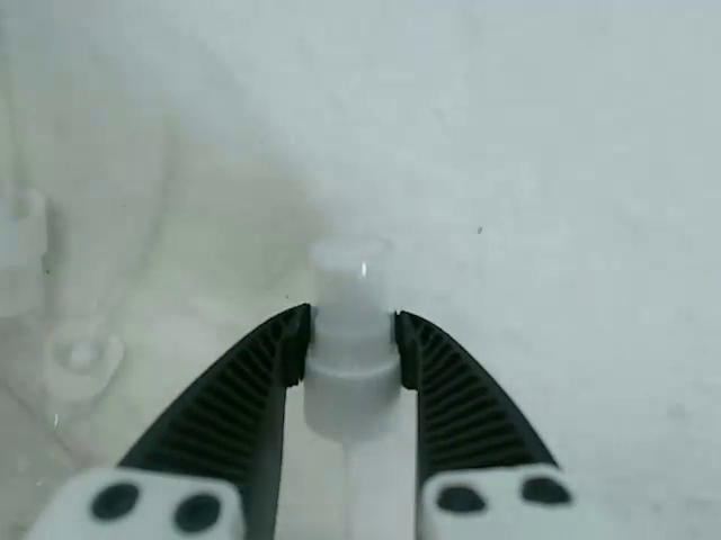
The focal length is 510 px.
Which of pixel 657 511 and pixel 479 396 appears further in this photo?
pixel 657 511

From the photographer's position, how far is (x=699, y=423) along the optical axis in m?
0.190

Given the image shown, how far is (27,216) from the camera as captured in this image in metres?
0.152

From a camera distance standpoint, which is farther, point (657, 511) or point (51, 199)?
point (657, 511)

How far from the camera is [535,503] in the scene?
0.243ft

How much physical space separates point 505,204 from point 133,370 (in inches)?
5.60

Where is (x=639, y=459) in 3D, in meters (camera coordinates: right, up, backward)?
(0.105, -0.074, -0.199)

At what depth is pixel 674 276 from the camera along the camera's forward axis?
15.9 centimetres

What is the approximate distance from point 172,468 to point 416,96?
10.4 centimetres

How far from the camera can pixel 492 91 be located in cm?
13.3

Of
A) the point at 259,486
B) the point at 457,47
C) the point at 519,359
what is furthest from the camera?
the point at 519,359

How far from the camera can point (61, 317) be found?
0.571 ft

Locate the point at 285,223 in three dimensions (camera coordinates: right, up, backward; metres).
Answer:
(-0.026, 0.014, -0.155)

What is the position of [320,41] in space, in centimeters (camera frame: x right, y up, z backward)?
(-1.2, 5.8, -12.8)

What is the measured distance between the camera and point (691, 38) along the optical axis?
125 millimetres

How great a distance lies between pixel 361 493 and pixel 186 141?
0.526 feet

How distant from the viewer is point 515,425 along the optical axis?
9.3cm

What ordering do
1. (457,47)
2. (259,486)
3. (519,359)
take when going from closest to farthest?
(259,486), (457,47), (519,359)

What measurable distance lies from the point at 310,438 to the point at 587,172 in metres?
0.141

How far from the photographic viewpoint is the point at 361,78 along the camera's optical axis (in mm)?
133

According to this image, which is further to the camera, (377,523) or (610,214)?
(377,523)

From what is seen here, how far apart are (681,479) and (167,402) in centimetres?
20.5

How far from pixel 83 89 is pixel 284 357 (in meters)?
0.090
